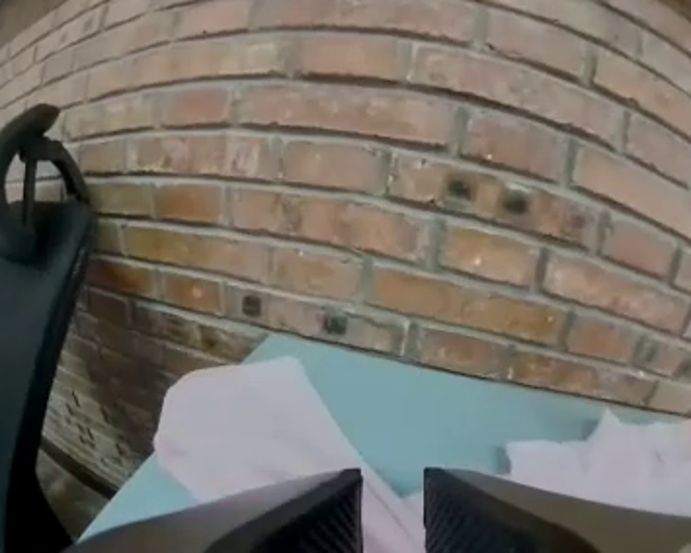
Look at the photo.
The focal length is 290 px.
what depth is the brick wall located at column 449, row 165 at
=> About 0.284 m
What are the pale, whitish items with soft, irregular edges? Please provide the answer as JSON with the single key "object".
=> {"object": "pieces of cloth"}
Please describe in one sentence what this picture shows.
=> A gripper with two dark, ridged fingertips is positioned over pale cloth lying on a blue-green tabletop, with a brick wall behind it and a black object resembling part of a chair at the left.
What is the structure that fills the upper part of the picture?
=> A brick wall
